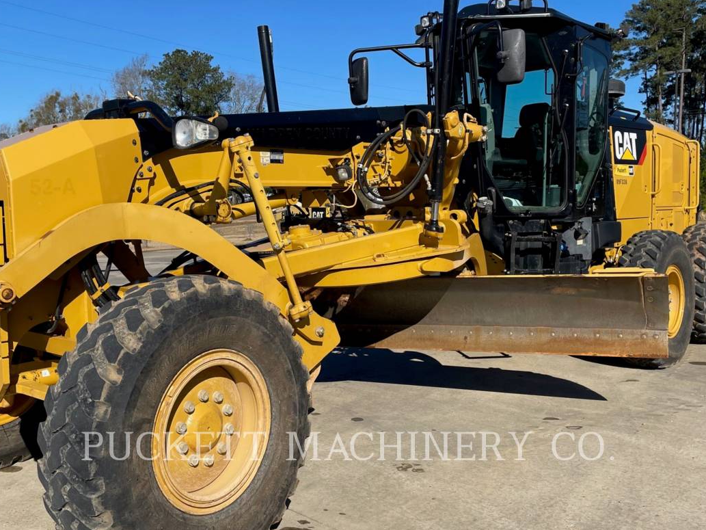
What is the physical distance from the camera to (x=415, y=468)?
4.40 metres

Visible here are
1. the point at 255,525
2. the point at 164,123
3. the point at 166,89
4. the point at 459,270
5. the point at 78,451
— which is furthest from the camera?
the point at 166,89

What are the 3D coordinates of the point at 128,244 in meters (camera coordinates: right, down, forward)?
(-1.24, -0.11, 4.14)

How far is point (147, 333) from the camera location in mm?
2917

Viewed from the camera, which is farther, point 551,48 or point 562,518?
point 551,48

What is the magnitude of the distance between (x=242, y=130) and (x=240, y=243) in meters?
1.28

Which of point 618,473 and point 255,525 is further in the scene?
point 618,473

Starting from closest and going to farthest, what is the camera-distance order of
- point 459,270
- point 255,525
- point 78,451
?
point 78,451, point 255,525, point 459,270

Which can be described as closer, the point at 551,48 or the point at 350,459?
the point at 350,459

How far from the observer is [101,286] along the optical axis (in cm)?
355

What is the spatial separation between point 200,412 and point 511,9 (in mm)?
4066

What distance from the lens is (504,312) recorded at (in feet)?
17.1

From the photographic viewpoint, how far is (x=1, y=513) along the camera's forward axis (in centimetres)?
383

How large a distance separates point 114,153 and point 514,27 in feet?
11.9

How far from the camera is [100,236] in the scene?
3178 mm

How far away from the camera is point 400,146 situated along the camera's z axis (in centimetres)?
518

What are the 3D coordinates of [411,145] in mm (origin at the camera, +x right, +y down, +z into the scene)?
(391, -808, 5134)

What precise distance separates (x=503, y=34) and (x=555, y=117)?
1518 millimetres

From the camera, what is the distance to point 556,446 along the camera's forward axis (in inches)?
187

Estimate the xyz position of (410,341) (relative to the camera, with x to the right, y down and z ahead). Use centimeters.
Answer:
(40, 54, 537)

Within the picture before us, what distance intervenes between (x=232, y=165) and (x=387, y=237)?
1.22 m

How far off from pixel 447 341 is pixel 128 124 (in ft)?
8.62

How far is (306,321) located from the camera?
13.0 feet
